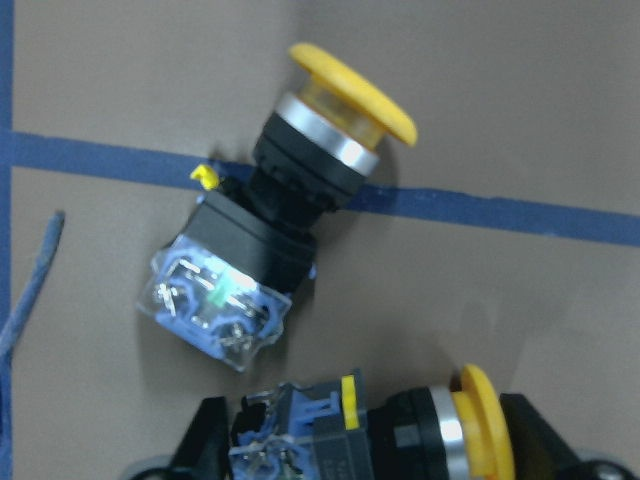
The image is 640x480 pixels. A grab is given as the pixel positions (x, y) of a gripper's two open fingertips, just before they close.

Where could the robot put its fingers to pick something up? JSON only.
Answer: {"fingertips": [[171, 138], [359, 262]]}

